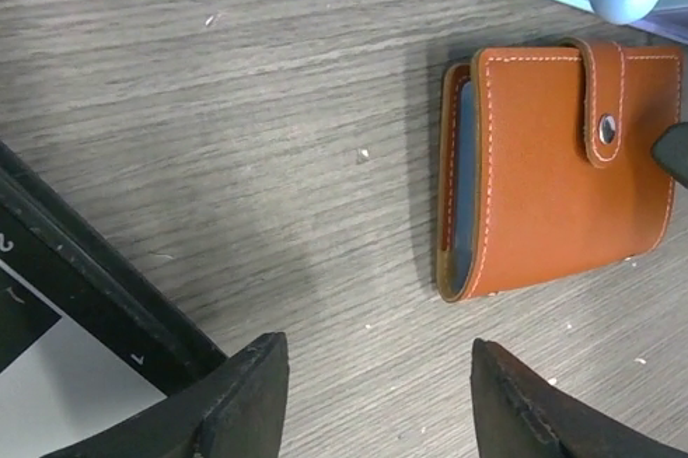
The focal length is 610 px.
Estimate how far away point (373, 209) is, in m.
0.181
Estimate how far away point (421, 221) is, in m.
0.192
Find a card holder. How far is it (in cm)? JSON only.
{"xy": [558, 112], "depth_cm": 18.5}
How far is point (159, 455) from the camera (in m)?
0.073
